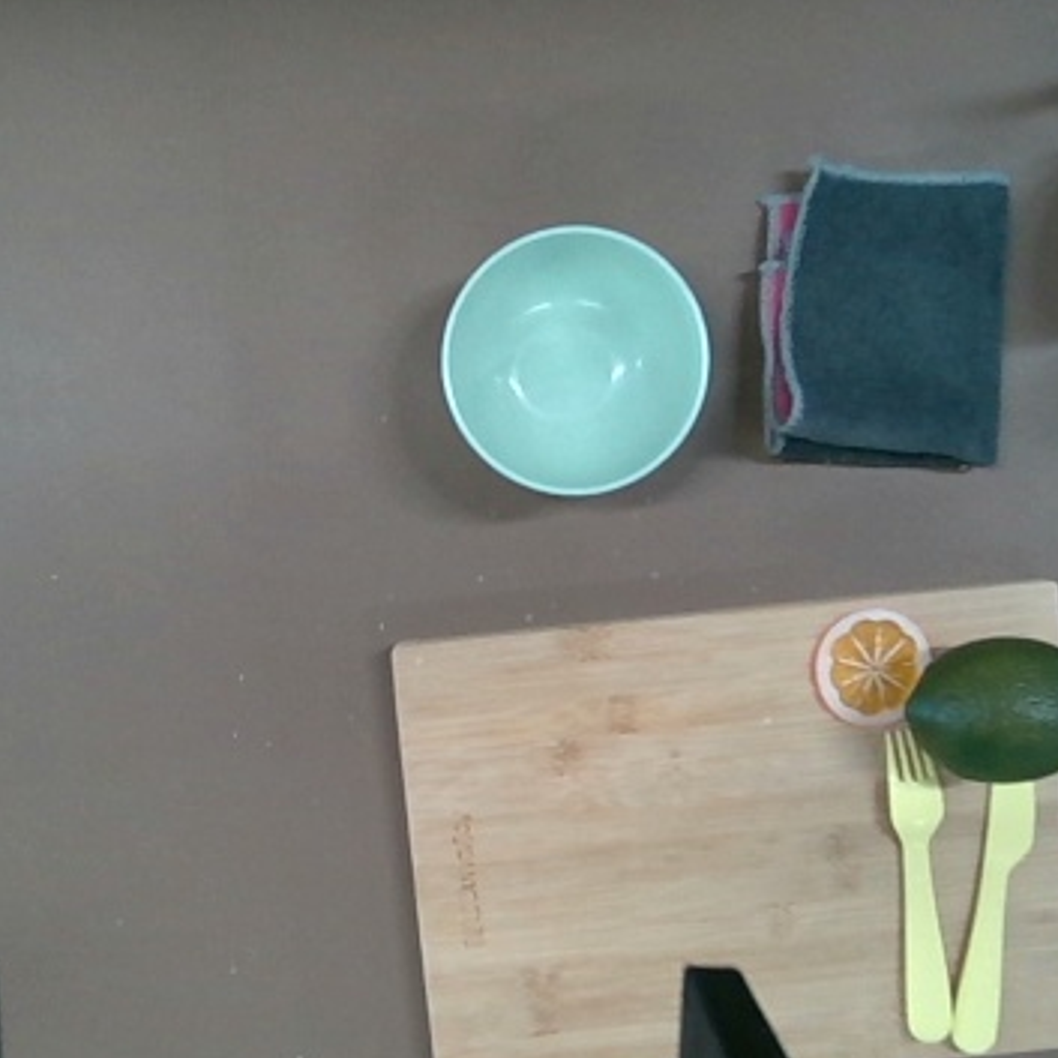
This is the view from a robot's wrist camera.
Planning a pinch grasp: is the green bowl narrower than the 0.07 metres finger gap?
no

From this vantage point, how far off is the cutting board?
About 0.572 metres.

